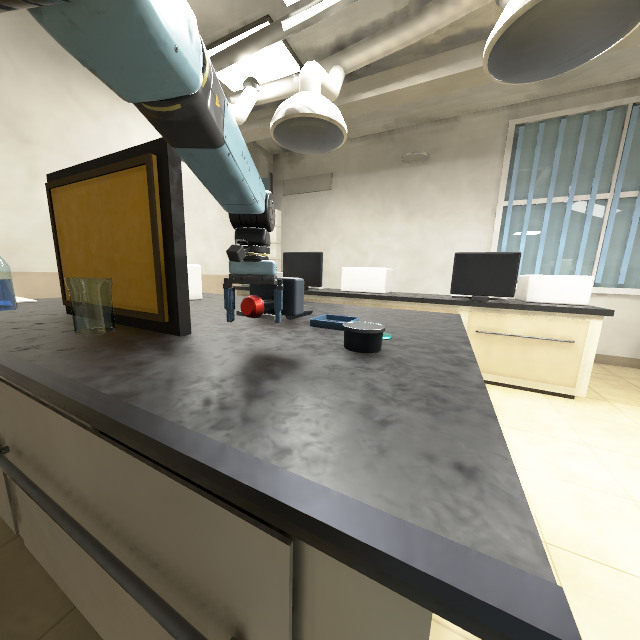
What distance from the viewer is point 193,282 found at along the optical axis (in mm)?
1563

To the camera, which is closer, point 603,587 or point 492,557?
point 492,557

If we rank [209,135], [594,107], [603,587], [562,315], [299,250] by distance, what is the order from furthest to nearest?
[299,250], [594,107], [562,315], [603,587], [209,135]

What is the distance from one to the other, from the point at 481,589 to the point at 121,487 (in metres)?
0.56

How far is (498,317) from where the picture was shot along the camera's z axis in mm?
2328

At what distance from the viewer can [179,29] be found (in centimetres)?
19.6

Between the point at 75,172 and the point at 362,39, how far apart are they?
2760mm

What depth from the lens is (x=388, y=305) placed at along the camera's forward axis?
274.8cm

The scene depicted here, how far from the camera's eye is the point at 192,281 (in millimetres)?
1556

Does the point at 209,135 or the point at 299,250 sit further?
the point at 299,250

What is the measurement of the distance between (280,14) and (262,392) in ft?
10.82

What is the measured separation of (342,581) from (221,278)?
13.668 ft

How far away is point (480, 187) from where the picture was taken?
351.1 centimetres

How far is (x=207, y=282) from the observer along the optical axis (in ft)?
12.47

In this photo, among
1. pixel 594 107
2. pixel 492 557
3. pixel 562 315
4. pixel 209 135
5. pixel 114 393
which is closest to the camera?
pixel 492 557

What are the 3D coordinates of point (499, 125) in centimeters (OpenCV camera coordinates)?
(233.8, -253.3, 332.9)

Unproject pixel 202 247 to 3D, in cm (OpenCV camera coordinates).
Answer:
(-168.8, -104.2, 367.3)

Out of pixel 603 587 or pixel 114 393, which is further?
pixel 603 587

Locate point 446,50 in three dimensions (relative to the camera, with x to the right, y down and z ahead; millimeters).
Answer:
(1240, -2642, 2506)

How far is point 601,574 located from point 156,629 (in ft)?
4.57

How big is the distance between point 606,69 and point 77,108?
17.289 feet

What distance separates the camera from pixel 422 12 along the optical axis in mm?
2009

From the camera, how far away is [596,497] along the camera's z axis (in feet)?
3.99
